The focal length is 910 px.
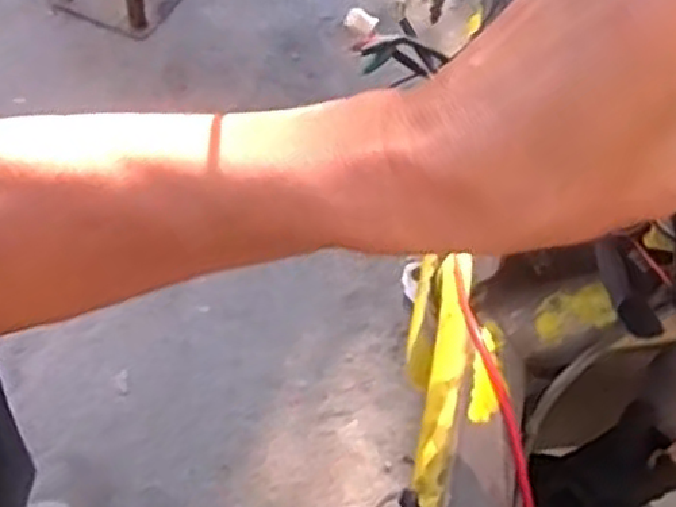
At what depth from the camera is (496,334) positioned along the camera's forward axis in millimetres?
431

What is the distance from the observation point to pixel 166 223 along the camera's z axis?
0.985 feet

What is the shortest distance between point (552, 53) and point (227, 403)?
0.825 meters

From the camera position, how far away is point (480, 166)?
0.260 m

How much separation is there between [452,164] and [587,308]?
19.0 cm

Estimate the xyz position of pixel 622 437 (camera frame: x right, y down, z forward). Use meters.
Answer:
(0.139, 0.089, 0.443)

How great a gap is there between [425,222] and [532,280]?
0.181 m

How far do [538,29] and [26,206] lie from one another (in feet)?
0.582

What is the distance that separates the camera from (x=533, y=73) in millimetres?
251

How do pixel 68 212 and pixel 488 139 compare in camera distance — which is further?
pixel 68 212

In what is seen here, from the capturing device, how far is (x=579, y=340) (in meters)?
0.425

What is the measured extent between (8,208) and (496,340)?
0.737ft

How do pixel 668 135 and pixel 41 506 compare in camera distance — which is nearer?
pixel 668 135

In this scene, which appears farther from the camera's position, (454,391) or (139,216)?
(454,391)

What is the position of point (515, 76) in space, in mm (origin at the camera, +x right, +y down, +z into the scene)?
(51, -51, 255)

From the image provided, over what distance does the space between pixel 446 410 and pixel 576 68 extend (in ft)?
0.673

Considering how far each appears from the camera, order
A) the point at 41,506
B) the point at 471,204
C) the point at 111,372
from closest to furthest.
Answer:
the point at 471,204, the point at 41,506, the point at 111,372

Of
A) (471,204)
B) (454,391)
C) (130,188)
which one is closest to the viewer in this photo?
(471,204)

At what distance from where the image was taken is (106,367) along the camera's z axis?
1.046 metres

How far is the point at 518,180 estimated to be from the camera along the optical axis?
259mm

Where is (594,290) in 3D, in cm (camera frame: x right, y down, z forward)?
(12.3, 1.7, 42.8)

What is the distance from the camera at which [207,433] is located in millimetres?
1004

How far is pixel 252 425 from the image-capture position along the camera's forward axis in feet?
3.316
